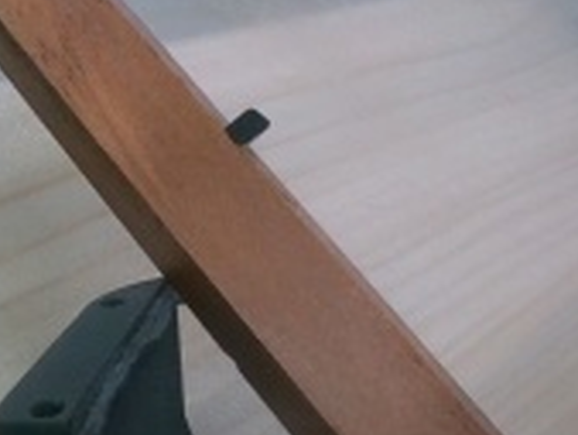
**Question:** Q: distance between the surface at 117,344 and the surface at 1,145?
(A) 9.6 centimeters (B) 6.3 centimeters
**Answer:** A

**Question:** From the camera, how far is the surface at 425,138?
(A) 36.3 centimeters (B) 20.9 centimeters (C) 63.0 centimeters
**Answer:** B

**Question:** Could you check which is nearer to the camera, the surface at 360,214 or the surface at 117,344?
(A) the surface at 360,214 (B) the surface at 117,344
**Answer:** B

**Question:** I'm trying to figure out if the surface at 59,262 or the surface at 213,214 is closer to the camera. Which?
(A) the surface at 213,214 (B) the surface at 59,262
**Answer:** A

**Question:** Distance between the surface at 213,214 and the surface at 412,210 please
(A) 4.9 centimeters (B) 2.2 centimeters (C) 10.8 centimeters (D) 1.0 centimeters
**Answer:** C

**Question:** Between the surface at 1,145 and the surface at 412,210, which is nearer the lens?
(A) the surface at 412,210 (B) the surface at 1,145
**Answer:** B

